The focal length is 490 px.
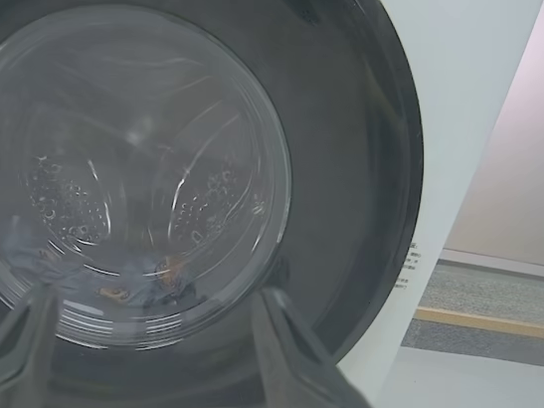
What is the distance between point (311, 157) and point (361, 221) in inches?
2.63

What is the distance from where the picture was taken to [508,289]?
151.7 cm

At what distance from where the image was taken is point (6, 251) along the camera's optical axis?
0.431 meters

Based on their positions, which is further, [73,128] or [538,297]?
[538,297]

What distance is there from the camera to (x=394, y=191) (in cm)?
40.9

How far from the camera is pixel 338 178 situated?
1.333 ft

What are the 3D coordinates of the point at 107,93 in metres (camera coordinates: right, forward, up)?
(-0.135, 0.395, 0.093)

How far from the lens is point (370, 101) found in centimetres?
38.4

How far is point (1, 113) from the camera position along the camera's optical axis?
38.6cm

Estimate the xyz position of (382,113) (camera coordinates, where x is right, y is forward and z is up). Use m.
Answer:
(0.080, 0.388, 0.065)

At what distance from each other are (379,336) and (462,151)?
0.186 metres

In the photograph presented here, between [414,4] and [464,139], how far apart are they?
11.7cm

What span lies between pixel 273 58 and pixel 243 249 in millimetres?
173

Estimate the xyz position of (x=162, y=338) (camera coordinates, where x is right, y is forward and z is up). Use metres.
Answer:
(-0.108, 0.470, -0.136)

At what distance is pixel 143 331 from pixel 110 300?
48 millimetres

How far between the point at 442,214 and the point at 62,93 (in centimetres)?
34.4

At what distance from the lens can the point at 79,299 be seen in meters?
0.466

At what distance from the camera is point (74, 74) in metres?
0.382

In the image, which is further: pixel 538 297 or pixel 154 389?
pixel 538 297

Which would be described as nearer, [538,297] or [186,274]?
[186,274]

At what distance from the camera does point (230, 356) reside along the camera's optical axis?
44.7cm
